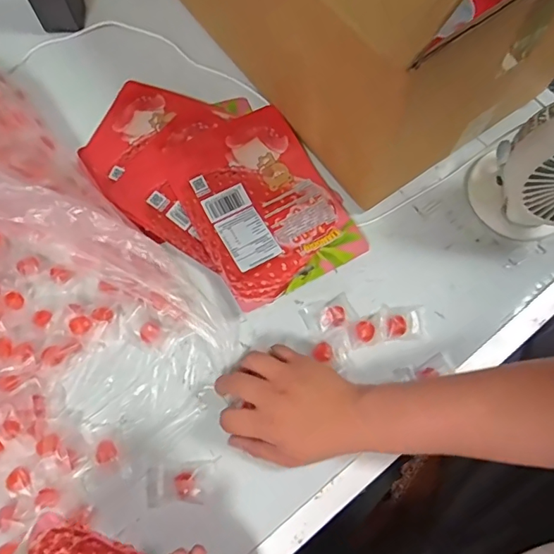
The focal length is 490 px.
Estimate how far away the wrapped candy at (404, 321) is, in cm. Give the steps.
Edge pixels: (381, 323), (422, 323)
Physical size ≈ 4.3 cm
Size in pixels = 422 - 381 = 41 px
Depth = focal length × physical size / size in pixels = 490 × 4.3 / 41 = 51.4 cm
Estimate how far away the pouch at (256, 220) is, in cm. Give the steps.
Edge pixels: (220, 124), (308, 282)
Physical size ≈ 20.2 cm
Size in pixels = √((308 - 220)² + (282 - 124)²) = 181 px
Depth = focal length × physical size / size in pixels = 490 × 20.2 / 181 = 54.7 cm
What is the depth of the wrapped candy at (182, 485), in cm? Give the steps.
Edge pixels: (146, 477), (213, 470)
Physical size ≈ 6.4 cm
Size in pixels = √((213 - 146)² + (477 - 470)²) = 67 px
Depth = focal length × physical size / size in pixels = 490 × 6.4 / 67 = 46.8 cm
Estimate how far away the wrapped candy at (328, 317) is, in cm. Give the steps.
Edge pixels: (304, 324), (351, 306)
Physical size ≈ 5.3 cm
Size in pixels = √((351 - 304)² + (324 - 306)²) = 50 px
Depth = focal length × physical size / size in pixels = 490 × 5.3 / 50 = 51.9 cm
